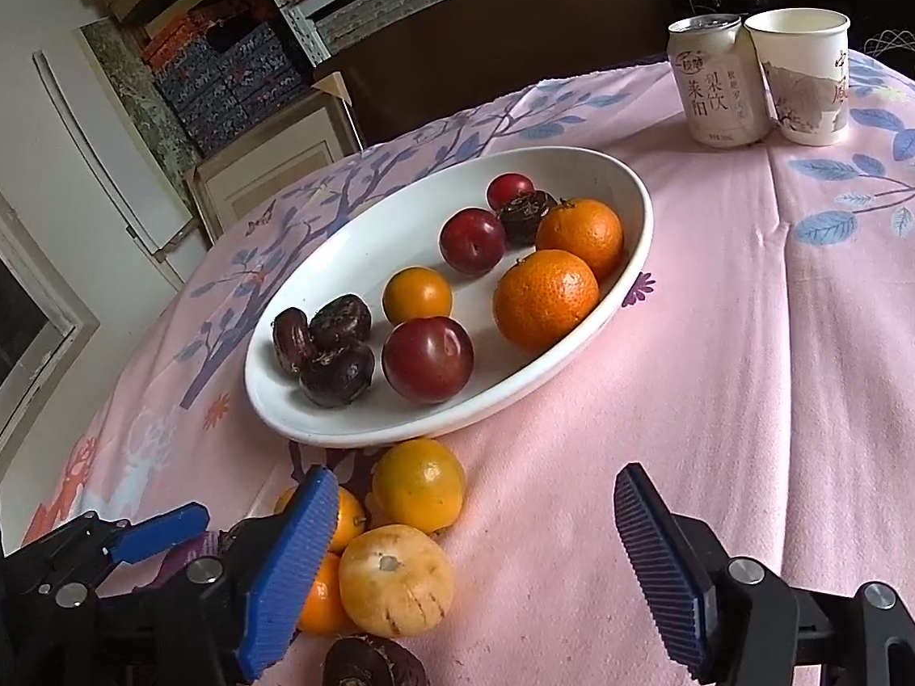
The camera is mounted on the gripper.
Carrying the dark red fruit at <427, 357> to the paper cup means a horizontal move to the right in the frame.
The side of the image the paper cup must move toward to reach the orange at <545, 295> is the left.
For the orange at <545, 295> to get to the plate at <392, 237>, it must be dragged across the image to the left.
